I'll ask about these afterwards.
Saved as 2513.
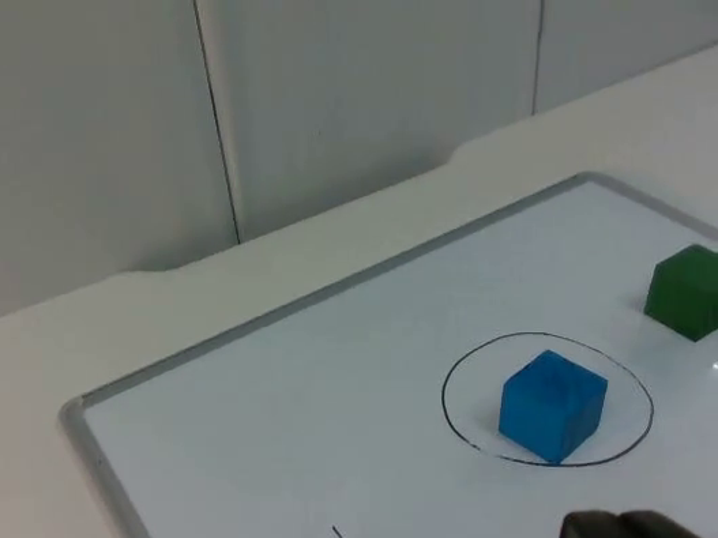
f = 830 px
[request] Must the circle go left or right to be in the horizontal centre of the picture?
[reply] left
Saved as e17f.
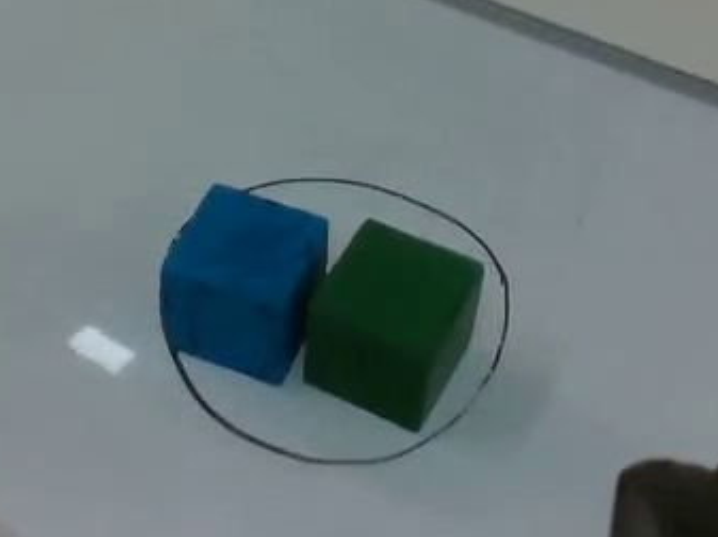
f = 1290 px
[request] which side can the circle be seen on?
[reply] left
